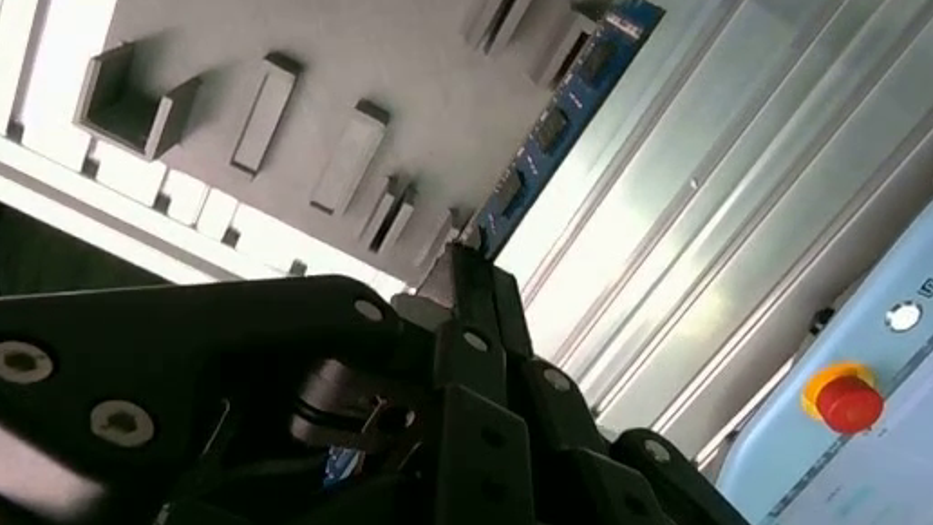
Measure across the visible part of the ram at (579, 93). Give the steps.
Physical size ≈ 6.4 cm
Endpoints: (479, 240), (643, 1)
Size in the image = √((643 - 479)² + (240 - 1)²) = 290 px
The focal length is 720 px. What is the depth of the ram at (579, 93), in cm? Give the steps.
Distance from the camera = focal length · physical size / size in the image = 720 · 6.4 / 290 = 15.9 cm
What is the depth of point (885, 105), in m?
0.34
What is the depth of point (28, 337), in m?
0.08
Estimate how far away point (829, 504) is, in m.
0.42
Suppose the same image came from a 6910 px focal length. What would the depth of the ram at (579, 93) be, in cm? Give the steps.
Distance from the camera = focal length · physical size / size in the image = 6910 · 6.4 / 290 = 152.5 cm
